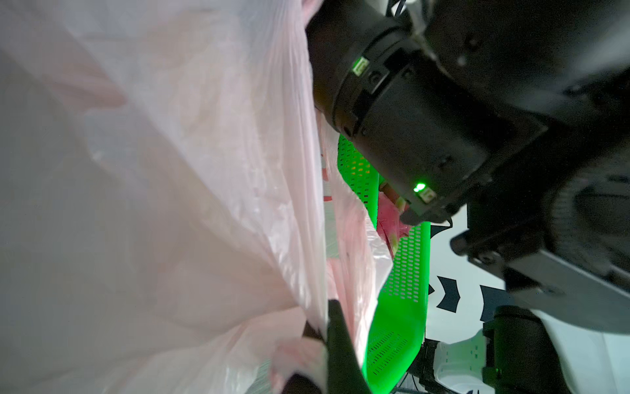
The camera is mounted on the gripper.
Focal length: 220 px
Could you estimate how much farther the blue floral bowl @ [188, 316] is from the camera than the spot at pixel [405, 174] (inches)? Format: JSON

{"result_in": null}

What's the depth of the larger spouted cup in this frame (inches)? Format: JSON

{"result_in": null}

